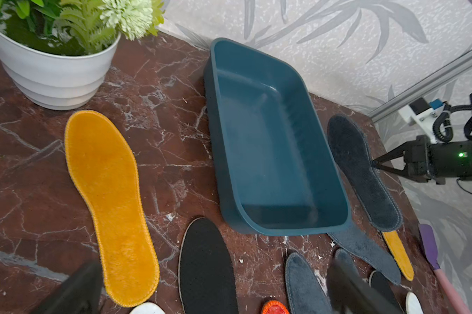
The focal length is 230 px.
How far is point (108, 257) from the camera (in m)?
0.26
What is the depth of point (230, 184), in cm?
31.4
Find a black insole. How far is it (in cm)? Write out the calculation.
Pixel: (207, 289)
Edge pixels: (179, 290), (235, 281)
Apparent span = √((235 − 179)² + (290 − 281)²) = 57 px
Physical span ≈ 7.6 cm
Depth = focal length × physical span ÷ apparent span = 230 × 7.6 ÷ 57 = 30.7 cm
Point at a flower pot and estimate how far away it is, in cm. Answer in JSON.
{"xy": [59, 81], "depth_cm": 25.1}
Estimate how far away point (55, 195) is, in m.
0.27
